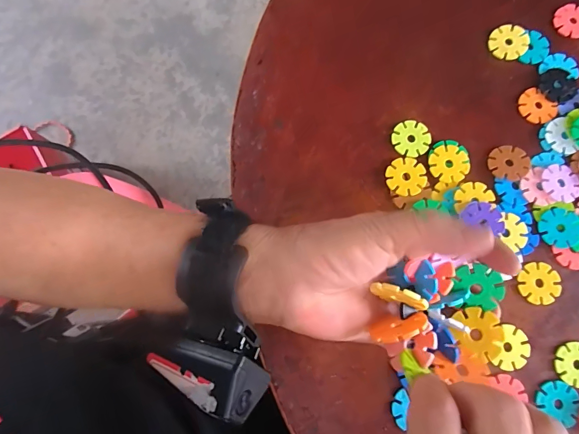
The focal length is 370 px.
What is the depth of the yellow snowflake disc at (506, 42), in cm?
32.4
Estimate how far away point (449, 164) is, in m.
0.301
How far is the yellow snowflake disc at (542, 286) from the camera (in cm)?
28.5
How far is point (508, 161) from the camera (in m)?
0.299
